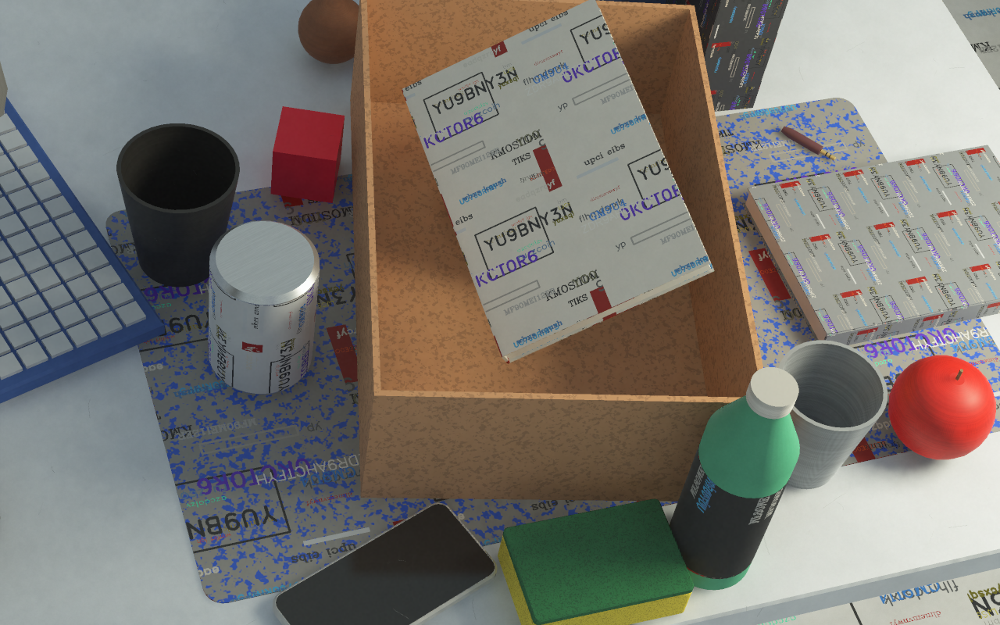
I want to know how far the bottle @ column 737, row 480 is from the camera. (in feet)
around 3.9 ft

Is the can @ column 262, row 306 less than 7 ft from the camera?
yes

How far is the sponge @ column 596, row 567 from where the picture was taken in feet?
around 4.1 ft

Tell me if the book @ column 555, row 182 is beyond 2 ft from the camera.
yes

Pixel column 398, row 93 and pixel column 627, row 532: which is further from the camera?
pixel column 398, row 93

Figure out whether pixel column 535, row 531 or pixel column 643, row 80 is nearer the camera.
pixel column 535, row 531

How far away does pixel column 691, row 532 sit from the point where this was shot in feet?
around 4.1 ft

